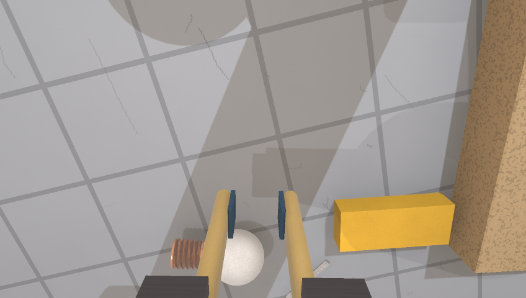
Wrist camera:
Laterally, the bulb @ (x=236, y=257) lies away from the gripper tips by 0.011 m left.
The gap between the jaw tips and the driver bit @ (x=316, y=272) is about 0.093 m.
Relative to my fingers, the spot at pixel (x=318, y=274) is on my right.
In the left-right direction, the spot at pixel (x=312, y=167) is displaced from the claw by 0.031 m right.
